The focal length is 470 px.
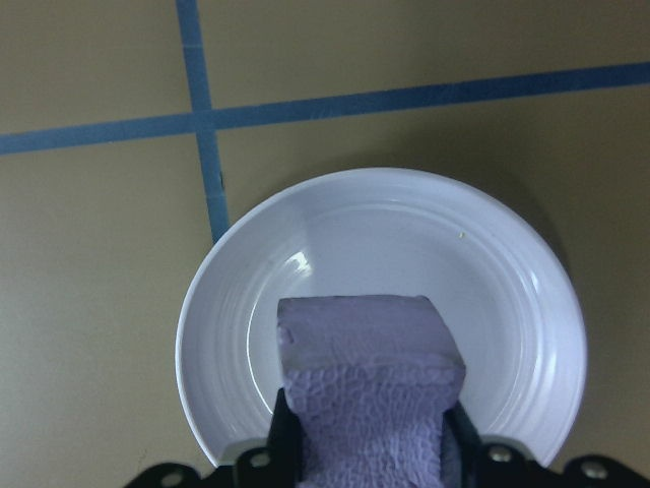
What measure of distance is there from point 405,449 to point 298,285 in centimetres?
11.6

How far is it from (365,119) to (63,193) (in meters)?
0.159

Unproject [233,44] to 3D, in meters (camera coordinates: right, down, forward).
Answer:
(-0.046, -0.093, 0.222)

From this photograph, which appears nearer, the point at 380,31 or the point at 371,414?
the point at 371,414

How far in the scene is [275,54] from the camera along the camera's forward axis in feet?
0.730

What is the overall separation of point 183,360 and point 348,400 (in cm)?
12.5

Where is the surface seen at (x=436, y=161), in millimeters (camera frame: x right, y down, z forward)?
(52, -39, 230)

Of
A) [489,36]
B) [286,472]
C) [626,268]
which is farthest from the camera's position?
[626,268]

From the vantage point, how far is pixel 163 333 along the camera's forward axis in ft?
0.844

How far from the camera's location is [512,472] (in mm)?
105

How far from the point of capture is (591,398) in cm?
25.4

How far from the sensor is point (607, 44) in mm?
215

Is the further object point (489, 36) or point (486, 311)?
point (486, 311)

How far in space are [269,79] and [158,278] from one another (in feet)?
0.387

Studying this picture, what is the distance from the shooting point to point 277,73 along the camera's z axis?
0.736ft

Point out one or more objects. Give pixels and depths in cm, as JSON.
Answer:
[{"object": "block", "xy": [365, 375], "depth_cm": 13.6}, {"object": "plate", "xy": [405, 239], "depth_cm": 23.5}]

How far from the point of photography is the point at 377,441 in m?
0.140

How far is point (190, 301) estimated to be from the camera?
223 millimetres
